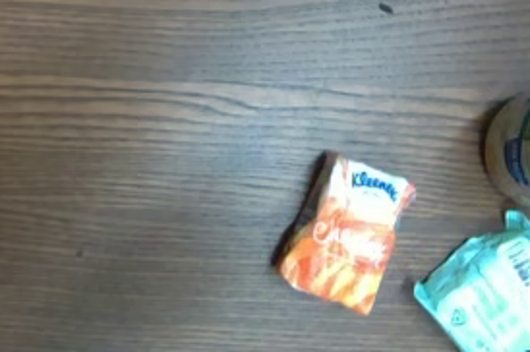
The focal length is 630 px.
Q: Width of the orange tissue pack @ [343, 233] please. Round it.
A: 5 centimetres
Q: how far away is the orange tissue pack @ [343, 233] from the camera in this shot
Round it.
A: 32 centimetres
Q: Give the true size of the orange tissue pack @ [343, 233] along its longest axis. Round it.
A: 7 centimetres
